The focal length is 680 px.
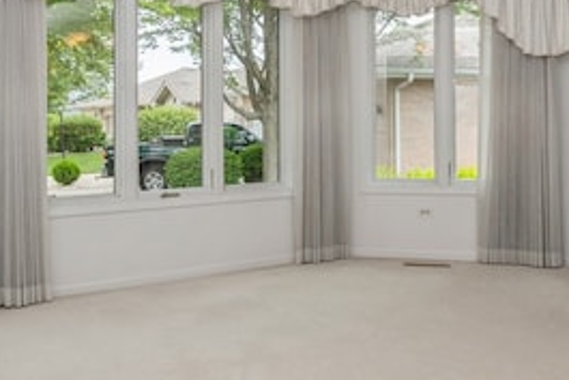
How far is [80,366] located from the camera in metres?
3.33

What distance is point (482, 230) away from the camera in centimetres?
533

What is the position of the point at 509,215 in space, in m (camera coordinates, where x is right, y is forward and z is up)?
(1.75, 5.23, -0.19)

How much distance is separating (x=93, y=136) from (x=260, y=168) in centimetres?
134

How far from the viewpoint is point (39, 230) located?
438 centimetres

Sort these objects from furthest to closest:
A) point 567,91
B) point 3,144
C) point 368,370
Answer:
1. point 567,91
2. point 3,144
3. point 368,370

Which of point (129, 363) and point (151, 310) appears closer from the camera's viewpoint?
point (129, 363)

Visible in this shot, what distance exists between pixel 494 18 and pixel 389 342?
2.75 metres

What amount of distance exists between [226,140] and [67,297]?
5.25 ft

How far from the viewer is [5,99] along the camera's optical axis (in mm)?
4191

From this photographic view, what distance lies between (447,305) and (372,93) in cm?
207

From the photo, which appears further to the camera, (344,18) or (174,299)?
(344,18)

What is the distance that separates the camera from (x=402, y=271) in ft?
16.7

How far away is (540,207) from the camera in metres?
5.13

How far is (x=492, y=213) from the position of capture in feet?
17.3

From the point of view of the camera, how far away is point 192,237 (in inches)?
200

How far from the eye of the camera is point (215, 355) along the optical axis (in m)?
3.42

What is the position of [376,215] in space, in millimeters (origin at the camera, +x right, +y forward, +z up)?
(768, 5618, -200)

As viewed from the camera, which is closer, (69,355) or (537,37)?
(69,355)

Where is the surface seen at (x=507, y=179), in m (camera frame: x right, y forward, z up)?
(1.73, 5.19, 0.09)

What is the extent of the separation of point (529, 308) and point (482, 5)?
2.29 m

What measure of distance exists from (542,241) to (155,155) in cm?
297

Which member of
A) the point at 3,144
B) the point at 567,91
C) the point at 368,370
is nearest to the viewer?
the point at 368,370
